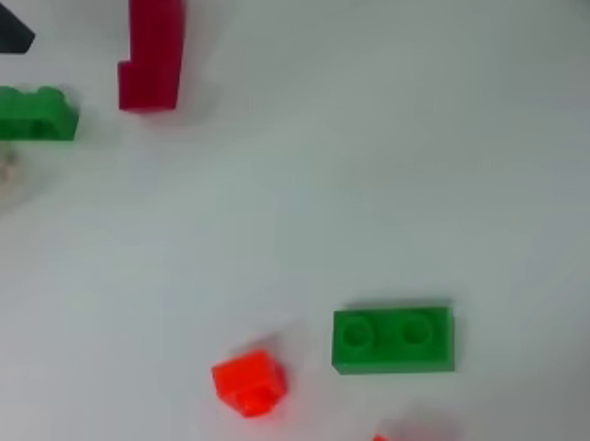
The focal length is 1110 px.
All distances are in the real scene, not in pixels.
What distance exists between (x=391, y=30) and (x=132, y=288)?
111 millimetres

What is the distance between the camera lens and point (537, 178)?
306 millimetres

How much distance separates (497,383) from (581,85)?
8.8cm

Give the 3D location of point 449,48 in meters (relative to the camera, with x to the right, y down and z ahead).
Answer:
(0.046, -0.051, 0.330)

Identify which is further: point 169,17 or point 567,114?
point 169,17

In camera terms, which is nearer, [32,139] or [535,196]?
[535,196]

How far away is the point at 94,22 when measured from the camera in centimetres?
37.7

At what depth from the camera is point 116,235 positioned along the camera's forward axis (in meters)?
0.343

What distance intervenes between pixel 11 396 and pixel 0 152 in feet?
0.275

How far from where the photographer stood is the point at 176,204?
1.114 feet

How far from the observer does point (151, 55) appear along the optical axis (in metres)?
0.353

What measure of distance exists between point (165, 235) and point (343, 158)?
59mm

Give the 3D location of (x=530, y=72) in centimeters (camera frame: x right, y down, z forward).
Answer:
(6.8, -4.3, 31.9)

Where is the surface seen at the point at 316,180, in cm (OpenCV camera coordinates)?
(0.6, -1.2, 32.8)

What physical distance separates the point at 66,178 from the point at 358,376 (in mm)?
120

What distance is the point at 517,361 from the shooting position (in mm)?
289

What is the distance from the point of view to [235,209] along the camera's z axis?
0.332 metres

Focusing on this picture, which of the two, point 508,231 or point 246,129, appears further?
point 246,129

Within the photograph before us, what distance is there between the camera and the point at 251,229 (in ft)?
1.077

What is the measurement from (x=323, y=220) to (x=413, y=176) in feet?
0.095

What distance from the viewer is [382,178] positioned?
321 millimetres
